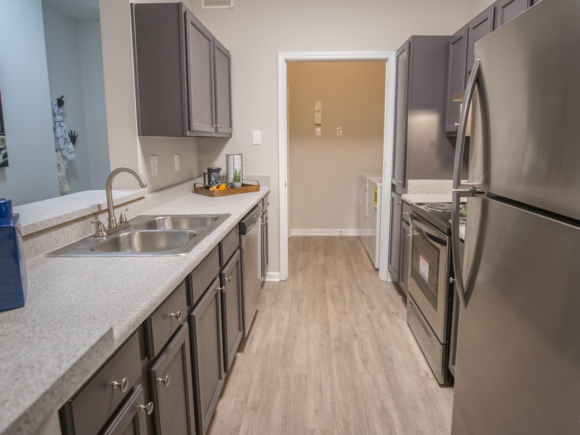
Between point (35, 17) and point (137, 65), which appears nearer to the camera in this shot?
point (137, 65)

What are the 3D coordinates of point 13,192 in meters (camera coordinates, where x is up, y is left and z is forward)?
(0.22, 2.34, 3.10)

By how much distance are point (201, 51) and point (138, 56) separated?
0.43m

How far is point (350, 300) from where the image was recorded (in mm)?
2969

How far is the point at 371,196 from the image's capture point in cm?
372

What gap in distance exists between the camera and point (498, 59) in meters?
0.96

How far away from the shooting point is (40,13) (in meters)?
3.30

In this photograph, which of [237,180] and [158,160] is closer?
[158,160]

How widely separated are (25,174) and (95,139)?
1627 millimetres

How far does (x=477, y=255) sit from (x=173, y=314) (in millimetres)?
996

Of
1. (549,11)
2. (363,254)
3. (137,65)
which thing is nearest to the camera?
(549,11)

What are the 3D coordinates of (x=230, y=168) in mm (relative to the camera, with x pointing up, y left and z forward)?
(414, 488, 2928)

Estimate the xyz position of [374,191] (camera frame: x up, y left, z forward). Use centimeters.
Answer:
(28, -87, 358)

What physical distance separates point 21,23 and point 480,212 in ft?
12.8

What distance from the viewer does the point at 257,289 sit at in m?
2.68

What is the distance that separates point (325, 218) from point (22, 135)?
3.41 meters

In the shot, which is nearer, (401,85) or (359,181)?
(401,85)

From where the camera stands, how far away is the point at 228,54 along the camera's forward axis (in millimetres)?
2926

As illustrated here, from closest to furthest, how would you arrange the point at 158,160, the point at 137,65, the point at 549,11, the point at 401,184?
the point at 549,11, the point at 137,65, the point at 158,160, the point at 401,184

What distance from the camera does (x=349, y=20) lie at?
296 cm

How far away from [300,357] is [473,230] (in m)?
1.45

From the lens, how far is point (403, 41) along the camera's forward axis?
9.70 ft

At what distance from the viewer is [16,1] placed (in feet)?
9.93
